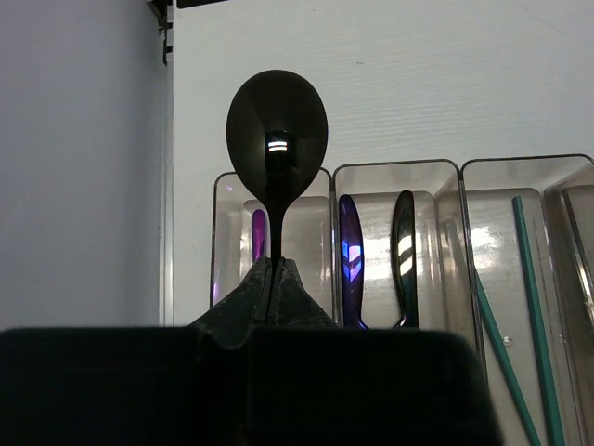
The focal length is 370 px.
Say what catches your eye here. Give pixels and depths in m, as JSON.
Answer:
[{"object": "blue knife", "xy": [351, 255], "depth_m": 0.278}, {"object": "black knife", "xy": [405, 251], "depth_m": 0.273}, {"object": "purple-handled spoon", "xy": [256, 232], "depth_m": 0.293}, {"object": "black spoon", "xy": [277, 129], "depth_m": 0.135}]

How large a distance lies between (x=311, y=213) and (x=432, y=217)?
0.093 meters

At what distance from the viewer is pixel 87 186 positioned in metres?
0.262

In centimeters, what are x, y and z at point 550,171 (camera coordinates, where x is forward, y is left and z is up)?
(24.3, -17.6, 3.7)

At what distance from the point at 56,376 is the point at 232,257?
25.6 cm

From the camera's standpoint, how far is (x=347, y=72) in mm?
317

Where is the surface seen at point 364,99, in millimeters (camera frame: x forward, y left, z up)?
(309, -63, 108)

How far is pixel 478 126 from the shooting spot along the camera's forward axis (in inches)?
11.42

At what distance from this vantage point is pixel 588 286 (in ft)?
0.824

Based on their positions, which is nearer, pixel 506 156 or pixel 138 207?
pixel 506 156

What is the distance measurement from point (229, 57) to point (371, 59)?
13.0cm

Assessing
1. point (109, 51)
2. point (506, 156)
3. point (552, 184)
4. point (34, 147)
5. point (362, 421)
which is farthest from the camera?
point (109, 51)

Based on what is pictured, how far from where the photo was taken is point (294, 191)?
137mm

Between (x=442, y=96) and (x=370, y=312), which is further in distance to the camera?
(x=442, y=96)

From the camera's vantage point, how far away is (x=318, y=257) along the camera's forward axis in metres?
0.284

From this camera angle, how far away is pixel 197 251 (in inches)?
11.87

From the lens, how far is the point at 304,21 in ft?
1.097

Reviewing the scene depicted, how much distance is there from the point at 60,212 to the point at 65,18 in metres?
0.143
